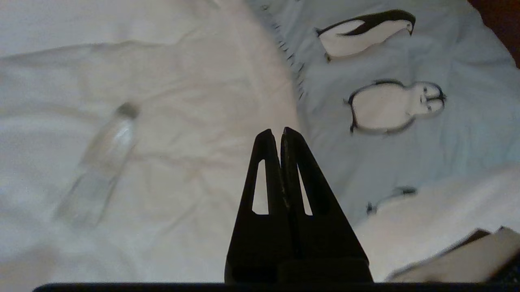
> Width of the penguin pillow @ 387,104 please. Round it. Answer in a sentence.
It's about 3 inches across.
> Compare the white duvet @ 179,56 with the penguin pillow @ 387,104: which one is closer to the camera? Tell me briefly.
The penguin pillow, I think.
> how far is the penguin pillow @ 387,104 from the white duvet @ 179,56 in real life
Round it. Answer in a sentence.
It comes to 18 inches.
